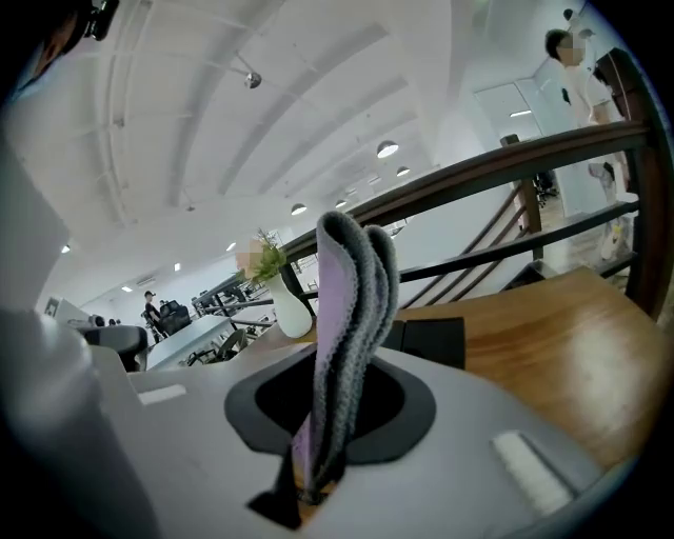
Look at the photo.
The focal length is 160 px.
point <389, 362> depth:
2.9 inches
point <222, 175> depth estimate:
141.0 inches
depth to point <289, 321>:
18.4 inches
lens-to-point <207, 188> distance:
147.4 inches
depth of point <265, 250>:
14.8 inches
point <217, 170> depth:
129.5 inches
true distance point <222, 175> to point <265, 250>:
198.6 inches
